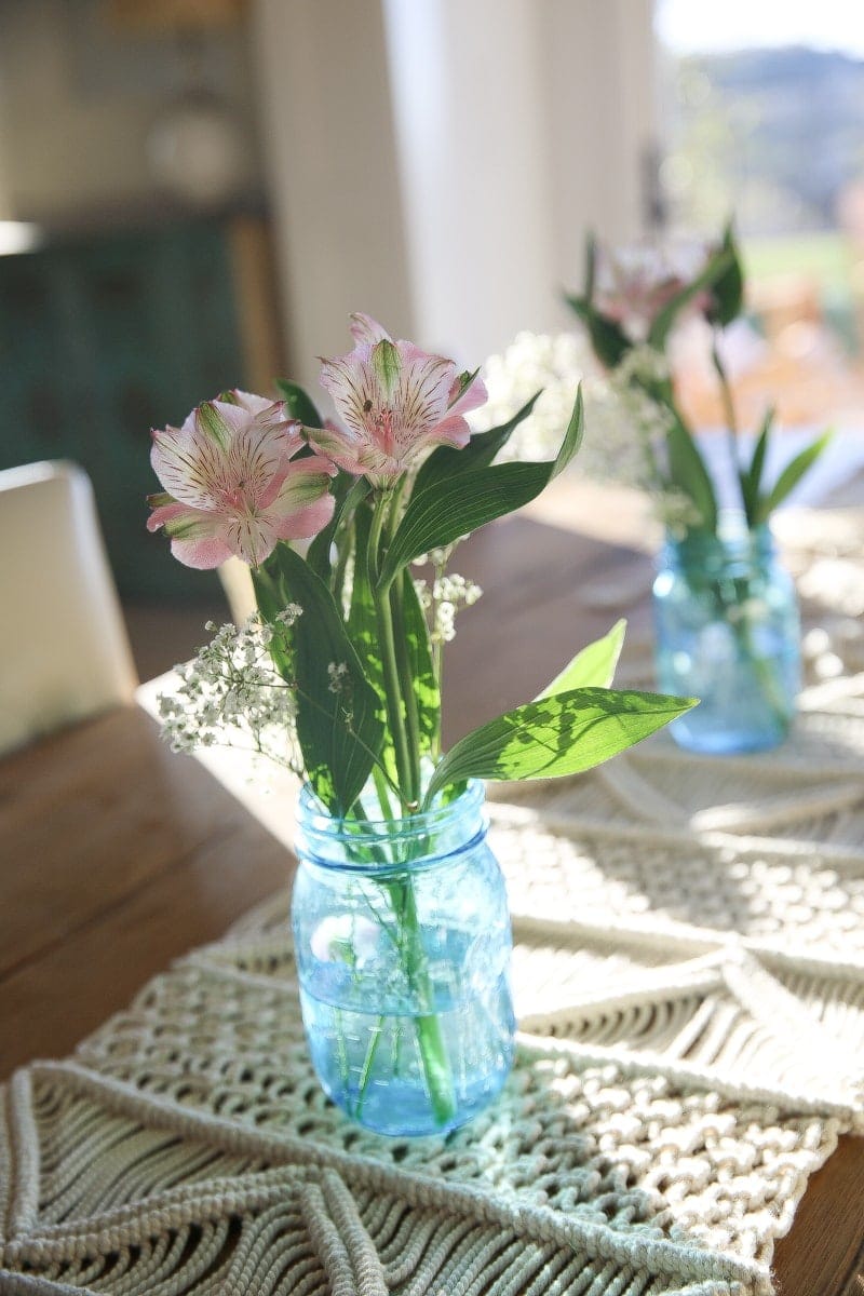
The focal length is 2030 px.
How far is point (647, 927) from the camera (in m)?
0.986
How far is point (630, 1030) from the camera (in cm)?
91.9
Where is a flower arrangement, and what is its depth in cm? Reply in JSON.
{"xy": [369, 626], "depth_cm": 84.6}
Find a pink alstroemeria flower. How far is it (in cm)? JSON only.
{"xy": [235, 482], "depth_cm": 74.4}
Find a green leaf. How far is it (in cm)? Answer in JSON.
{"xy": [556, 734], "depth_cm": 80.5}
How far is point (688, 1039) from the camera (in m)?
0.899
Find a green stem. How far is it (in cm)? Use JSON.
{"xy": [390, 656], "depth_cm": 80.9}
